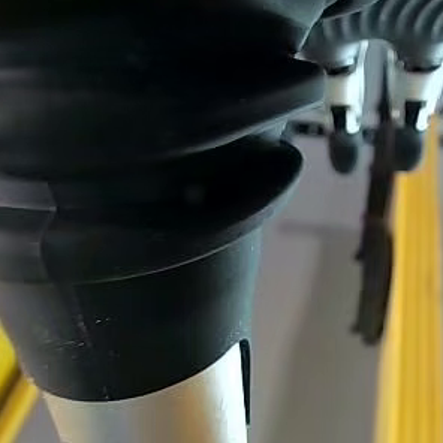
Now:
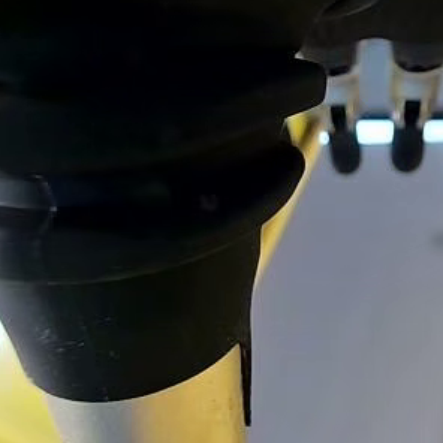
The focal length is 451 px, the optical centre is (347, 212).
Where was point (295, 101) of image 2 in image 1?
on the gripper
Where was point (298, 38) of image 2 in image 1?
on the gripper
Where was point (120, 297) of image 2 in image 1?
on the gripper
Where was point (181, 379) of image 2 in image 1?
on the gripper
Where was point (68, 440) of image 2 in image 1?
on the gripper
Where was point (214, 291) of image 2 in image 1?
on the gripper
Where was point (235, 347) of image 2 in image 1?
on the gripper
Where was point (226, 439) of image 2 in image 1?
on the gripper
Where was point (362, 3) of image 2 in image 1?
on the gripper
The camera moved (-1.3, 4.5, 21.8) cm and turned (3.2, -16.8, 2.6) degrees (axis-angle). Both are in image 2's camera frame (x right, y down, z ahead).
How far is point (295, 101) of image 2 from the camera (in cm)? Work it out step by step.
In image 1: it moves with the camera, so can't triangulate
Depth: about 6.8 cm
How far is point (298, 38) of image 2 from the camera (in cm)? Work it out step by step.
In image 1: it moves with the camera, so can't triangulate
Depth: about 6.7 cm
